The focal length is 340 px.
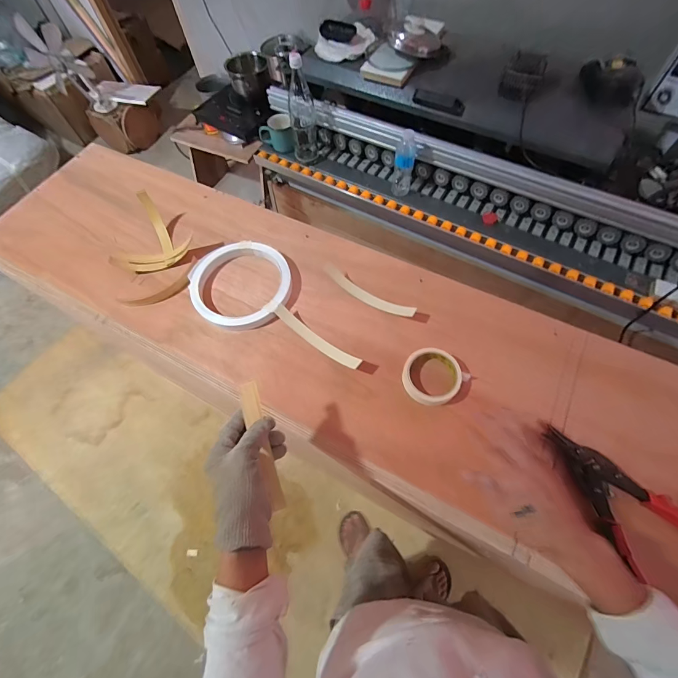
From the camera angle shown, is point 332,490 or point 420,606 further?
point 332,490

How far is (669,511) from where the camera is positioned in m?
0.470

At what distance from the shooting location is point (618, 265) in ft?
3.163

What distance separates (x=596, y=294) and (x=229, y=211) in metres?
0.978

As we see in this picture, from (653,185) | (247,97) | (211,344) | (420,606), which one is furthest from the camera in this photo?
(247,97)

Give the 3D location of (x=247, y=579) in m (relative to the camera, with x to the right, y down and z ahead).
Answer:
(-0.095, 0.251, 0.357)

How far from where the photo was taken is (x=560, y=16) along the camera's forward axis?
1.060 metres

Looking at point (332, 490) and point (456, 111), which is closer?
point (456, 111)

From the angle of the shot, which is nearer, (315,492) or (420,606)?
(420,606)

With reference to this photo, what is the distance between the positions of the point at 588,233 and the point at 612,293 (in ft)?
0.591

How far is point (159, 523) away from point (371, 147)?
60.33 inches

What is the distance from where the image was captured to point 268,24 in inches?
59.54

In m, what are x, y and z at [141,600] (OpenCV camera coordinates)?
(-0.746, 0.985, 1.293)

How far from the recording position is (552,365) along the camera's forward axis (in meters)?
0.590

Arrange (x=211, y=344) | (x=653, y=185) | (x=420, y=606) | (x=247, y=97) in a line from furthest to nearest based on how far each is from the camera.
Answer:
1. (x=247, y=97)
2. (x=653, y=185)
3. (x=211, y=344)
4. (x=420, y=606)

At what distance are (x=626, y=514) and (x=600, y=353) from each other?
251 millimetres

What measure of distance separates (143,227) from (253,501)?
2.251 ft

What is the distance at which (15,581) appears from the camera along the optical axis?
1280 mm

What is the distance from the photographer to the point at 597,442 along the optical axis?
0.538 m

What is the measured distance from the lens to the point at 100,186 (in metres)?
0.851

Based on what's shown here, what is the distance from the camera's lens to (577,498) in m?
0.497

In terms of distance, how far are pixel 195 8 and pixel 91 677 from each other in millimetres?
2674

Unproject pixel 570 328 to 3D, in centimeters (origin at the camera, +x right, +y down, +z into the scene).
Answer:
(42.4, -2.0, 62.7)
